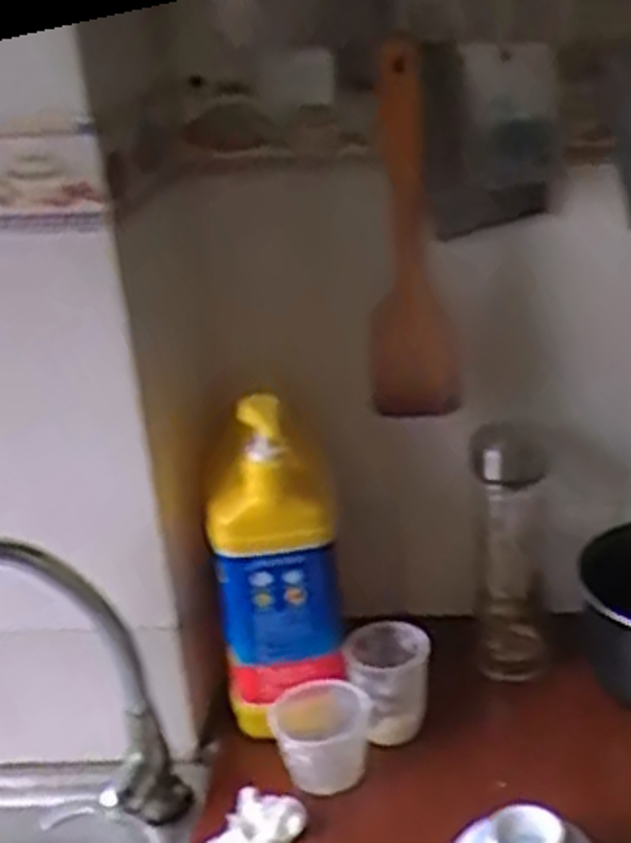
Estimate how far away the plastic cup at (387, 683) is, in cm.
84.5
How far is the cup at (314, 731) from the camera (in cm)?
81.0
